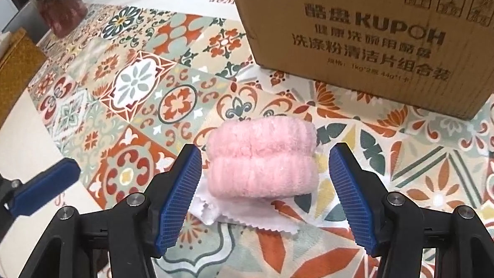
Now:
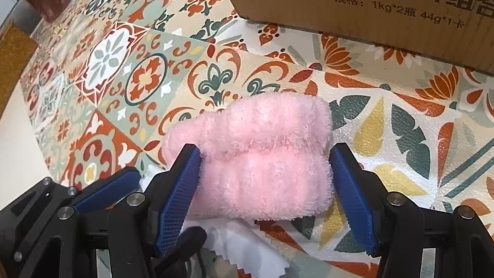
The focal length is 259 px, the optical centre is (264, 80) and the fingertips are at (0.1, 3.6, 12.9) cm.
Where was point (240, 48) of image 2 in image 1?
[257, 87]
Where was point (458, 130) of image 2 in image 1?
[404, 146]
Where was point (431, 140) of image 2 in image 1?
[386, 152]
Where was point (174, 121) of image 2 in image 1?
[206, 137]
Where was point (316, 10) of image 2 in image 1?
[314, 66]
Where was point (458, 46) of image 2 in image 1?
[406, 93]
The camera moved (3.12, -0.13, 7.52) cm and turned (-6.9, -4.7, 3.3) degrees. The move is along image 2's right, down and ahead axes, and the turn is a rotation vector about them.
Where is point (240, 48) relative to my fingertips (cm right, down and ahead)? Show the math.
Match in image 1: (257, 87)
Lens distortion: small
With the camera's turn undone = (257, 87) rotated by (6.9, 4.7, -3.3) degrees = (278, 56)
Disparity in x = 278 − 240 = 38 px
Pixels from centre = 278 − 264 = 14 px
Depth = (focal length × move right − pixels from centre × move ahead) / disparity = (259 × 3.12 − 14 × 7.52) / 38 = (808.08 − 105.28) / 38 = 702.8 / 38 = 18.5 cm
Right of the camera = (x − centre x) × depth / focal length = (240 − 264) × 18.5 / 259 = -1.7 cm
Down from the camera = (y − centre y) × depth / focal length = (48 − 80) × 18.5 / 259 = -2.3 cm
From the fingertips = (right, down, depth) − fingertips = (-1.7, -2.3, 18.5) − (0.1, 3.6, 12.9) = (-1.8, -5.9, 5.6) cm
Between the fingers? no
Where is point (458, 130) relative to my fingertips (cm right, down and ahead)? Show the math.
Match in image 1: (404, 146)
Lens distortion: too large to triangulate
Estimated depth ≈ 11.0 cm
Right of the camera ≈ 10.5 cm
Down from the camera ≈ 2.7 cm
From the fingertips = (right, down, depth) − fingertips = (10.5, 2.7, 11.0) − (0.1, 3.6, 12.9) = (10.4, -0.9, -1.9) cm
Between the fingers? no
